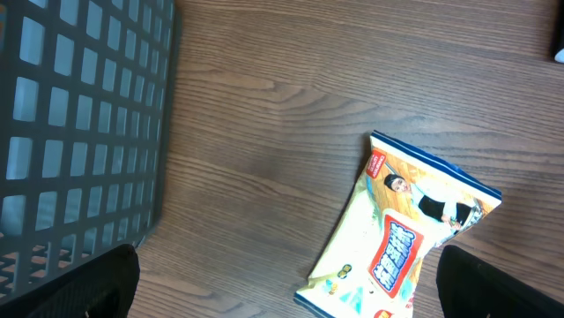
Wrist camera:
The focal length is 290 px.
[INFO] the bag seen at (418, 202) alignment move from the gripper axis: Right 13.4 centimetres; down 9.0 centimetres.
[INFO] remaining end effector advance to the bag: 16.4 centimetres.
